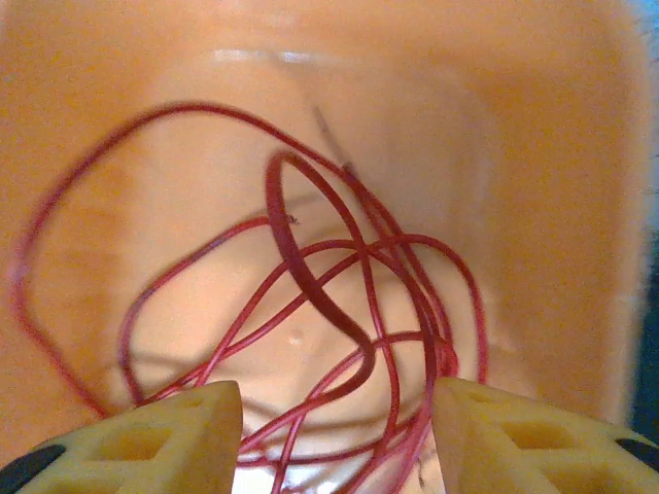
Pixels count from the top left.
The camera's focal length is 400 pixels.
### Please tell me the depth of the point at (180, 196) as seen from the camera. Say it as you would aloud.
fifteen centimetres

### Please tell me the depth of the point at (100, 307) as seen from the camera. Say it as you would aloud.
fourteen centimetres

### Please tell me the depth of the point at (491, 272) as seen from the camera. Say it as you would aloud.
fifteen centimetres

### Please tell me the depth of the point at (250, 448) as seen from the camera. Say it as you would aloud.
fifteen centimetres

### Please tell me the depth of the point at (21, 130) as seen from the camera. Say it as you would aloud.
ten centimetres

### Please tell me the depth of the point at (497, 313) as seen from the camera. Say it as you would aloud.
fourteen centimetres

### I'd like to know the distance between the point at (491, 272) and the point at (250, 448). Say it as you would aloud.
eleven centimetres

### So how far away from us is the point at (55, 121) in this picture? Say it as you would aloud.
eleven centimetres

